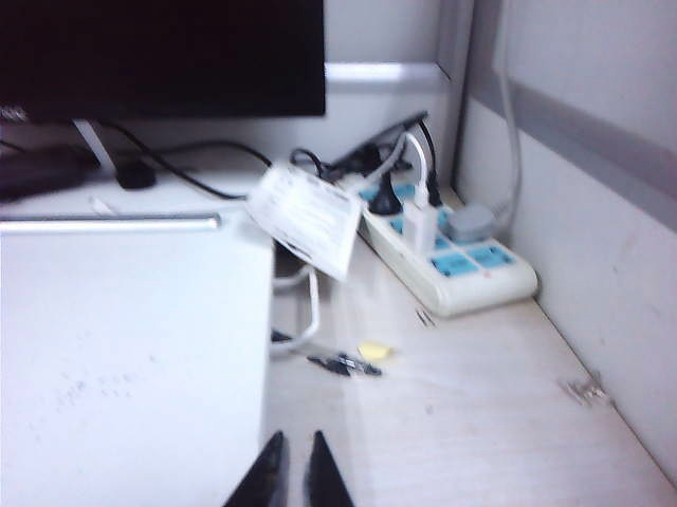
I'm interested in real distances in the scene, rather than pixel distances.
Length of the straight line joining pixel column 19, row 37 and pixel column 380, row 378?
About 15.6 in.

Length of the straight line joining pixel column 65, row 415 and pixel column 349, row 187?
About 15.2 in.

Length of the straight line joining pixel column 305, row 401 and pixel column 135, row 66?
About 12.1 in.

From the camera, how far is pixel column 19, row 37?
About 15.3 in.

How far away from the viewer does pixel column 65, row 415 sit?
About 9.5 in.

